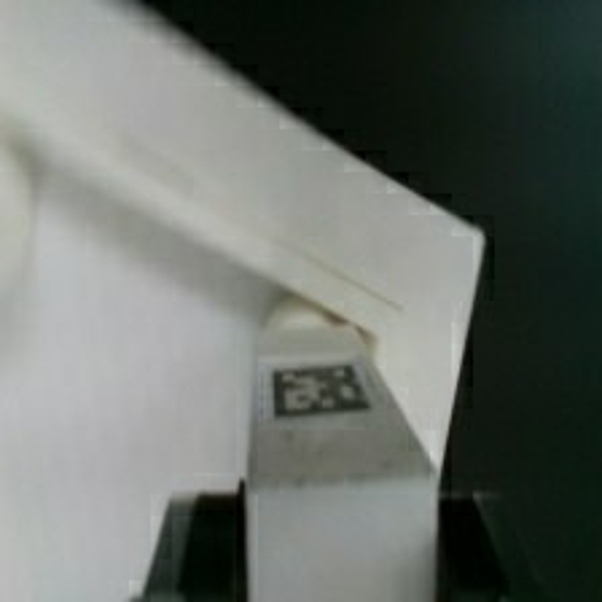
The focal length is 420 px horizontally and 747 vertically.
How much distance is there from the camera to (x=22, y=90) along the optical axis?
0.119 metres

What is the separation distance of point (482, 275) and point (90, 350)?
0.144 m

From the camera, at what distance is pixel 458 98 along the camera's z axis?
0.505 ft

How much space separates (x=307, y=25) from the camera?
0.489 feet

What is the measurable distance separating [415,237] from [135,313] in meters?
0.098

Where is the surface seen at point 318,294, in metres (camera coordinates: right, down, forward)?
(0.004, 0.000, 0.128)

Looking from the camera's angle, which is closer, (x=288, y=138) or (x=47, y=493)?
(x=288, y=138)

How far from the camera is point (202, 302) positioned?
0.501ft

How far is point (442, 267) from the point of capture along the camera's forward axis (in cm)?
12.9

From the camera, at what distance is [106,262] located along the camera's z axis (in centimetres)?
15.0

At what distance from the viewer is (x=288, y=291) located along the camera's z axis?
15.3 cm

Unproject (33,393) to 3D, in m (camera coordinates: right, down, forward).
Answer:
(-0.097, 0.020, 0.152)

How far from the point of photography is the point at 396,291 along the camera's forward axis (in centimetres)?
12.9

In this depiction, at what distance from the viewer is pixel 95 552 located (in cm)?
15.8

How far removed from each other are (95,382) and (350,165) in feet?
0.332

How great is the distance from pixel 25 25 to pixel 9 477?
0.092 metres

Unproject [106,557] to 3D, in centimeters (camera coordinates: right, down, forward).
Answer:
(-7.4, 5.5, 15.8)

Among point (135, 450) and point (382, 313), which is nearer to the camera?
point (382, 313)

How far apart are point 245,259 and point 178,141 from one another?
0.088 ft

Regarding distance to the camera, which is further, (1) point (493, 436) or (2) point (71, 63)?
(1) point (493, 436)
